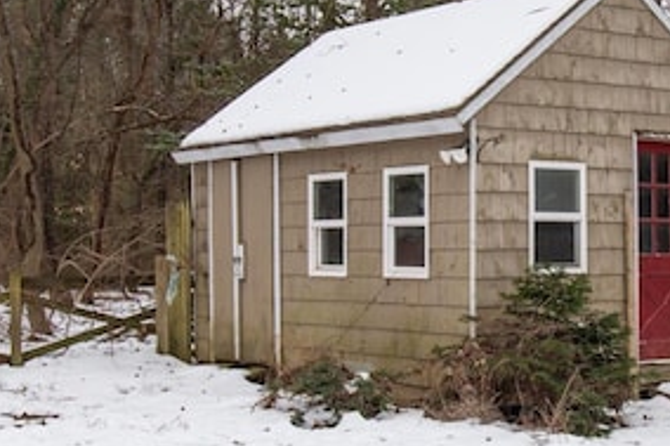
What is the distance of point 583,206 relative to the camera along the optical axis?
11.0 metres

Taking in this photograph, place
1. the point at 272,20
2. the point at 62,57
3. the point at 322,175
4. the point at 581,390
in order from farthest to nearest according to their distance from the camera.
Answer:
the point at 272,20, the point at 62,57, the point at 322,175, the point at 581,390

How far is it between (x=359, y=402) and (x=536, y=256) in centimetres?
206

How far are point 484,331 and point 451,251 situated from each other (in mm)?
805

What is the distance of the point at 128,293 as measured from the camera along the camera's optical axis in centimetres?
2020

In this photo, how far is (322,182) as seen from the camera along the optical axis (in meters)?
12.4

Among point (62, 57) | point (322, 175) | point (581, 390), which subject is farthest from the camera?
point (62, 57)

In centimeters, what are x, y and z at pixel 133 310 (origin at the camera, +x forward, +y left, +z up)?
(1957, 315, -138)

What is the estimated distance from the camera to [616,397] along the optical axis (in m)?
10.1

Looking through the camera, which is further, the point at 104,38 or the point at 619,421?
the point at 104,38

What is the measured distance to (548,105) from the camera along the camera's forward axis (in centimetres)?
1081

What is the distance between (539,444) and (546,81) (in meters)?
3.50

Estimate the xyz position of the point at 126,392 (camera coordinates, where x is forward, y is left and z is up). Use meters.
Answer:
(12.44, 2.07, -1.71)

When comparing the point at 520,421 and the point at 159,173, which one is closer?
the point at 520,421

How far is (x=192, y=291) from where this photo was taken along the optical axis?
586 inches

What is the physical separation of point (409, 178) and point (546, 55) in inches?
67.1

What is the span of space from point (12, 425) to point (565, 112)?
217 inches

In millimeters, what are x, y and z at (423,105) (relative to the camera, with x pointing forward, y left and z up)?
(10741, -794, 1058)

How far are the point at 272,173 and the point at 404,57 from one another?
1.90m

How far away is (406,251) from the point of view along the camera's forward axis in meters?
11.3

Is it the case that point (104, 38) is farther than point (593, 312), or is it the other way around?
point (104, 38)

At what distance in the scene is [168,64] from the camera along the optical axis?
2418 cm

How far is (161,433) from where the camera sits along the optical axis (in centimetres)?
1007
